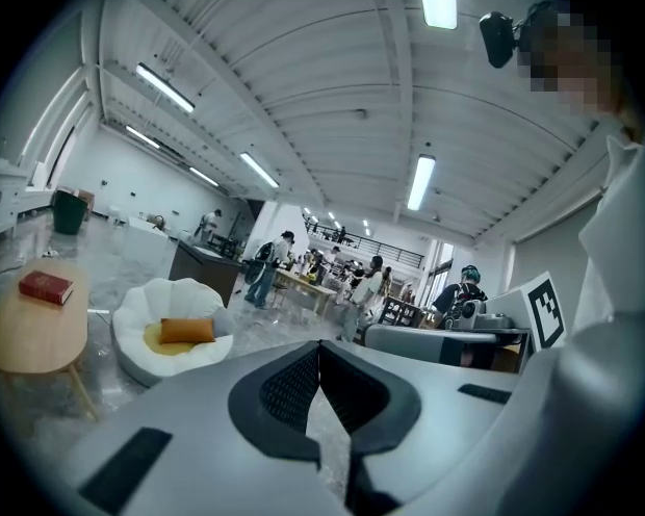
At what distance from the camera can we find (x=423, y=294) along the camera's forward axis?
19.167 feet

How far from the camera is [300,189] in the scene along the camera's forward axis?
13.535ft

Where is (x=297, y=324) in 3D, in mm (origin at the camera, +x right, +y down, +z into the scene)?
(-455, 1190, 2673)

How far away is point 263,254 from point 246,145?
2.422m

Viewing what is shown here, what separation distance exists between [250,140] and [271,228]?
8.036 ft

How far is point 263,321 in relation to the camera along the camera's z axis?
2.212m

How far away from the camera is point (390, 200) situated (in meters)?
3.036

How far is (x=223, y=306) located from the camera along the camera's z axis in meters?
1.158

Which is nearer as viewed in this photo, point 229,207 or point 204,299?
point 204,299

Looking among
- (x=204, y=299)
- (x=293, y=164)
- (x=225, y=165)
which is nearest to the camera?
(x=204, y=299)

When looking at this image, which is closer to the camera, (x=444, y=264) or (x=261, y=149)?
(x=261, y=149)

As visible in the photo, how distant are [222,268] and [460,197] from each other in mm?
3487

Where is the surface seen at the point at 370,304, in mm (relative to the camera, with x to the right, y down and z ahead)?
(800, 763, 2482)

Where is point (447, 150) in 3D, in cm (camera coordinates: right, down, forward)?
(151.6, -130.6, 140.0)

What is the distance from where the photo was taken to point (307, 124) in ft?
6.168

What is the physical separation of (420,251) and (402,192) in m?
4.285

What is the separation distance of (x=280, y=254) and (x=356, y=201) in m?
2.301

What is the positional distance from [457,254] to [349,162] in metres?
3.904

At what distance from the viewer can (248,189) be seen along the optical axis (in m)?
4.716

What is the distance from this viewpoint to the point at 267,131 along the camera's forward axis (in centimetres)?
195.6

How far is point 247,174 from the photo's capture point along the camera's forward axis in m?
3.796

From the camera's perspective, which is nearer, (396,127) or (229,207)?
(396,127)

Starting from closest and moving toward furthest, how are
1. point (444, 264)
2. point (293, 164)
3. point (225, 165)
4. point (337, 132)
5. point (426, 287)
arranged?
point (337, 132) → point (293, 164) → point (225, 165) → point (444, 264) → point (426, 287)
